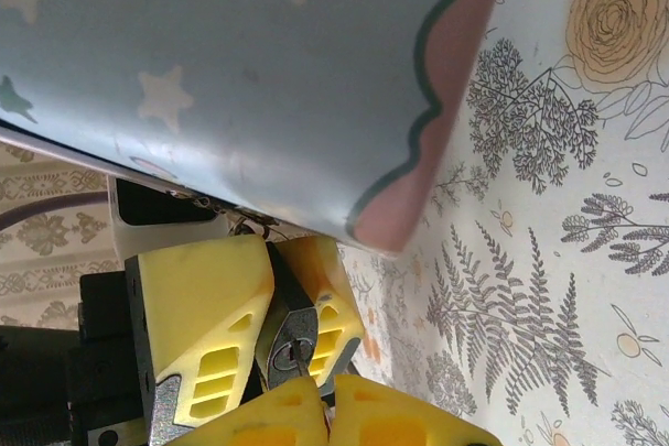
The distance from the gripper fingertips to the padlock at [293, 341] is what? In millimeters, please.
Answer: The padlock at [293, 341] is 18 millimeters away.
